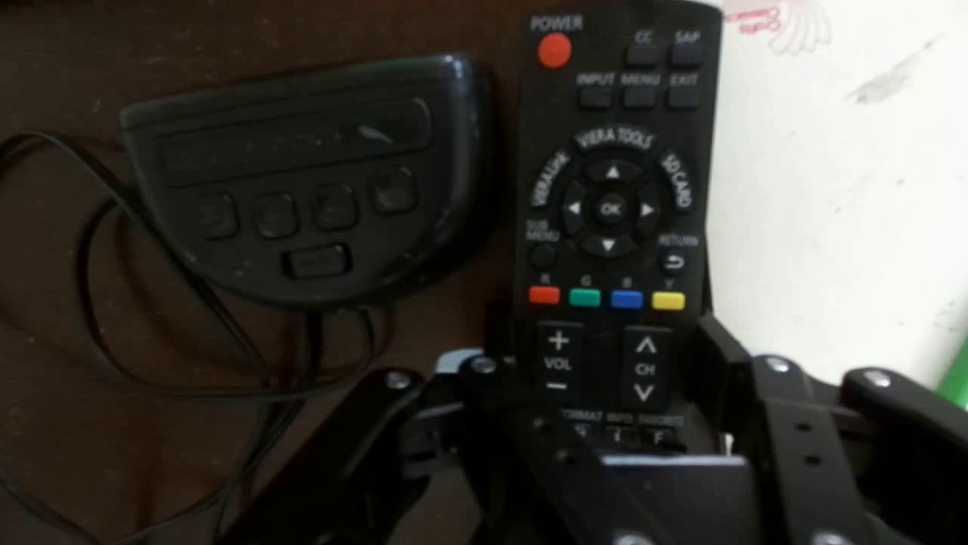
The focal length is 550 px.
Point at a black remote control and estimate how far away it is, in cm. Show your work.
Pixel: (620, 69)
Endpoints: (518, 218), (704, 225)
Size in pixels = sqrt((704 - 518)^2 + (225 - 218)^2) = 186 px
Physical size: about 4.7 cm
Depth = focal length * physical size / size in pixels = 550 * 4.7 / 186 = 13.9 cm
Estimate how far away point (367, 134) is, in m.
0.13
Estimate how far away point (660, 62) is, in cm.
13.3
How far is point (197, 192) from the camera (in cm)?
13.8
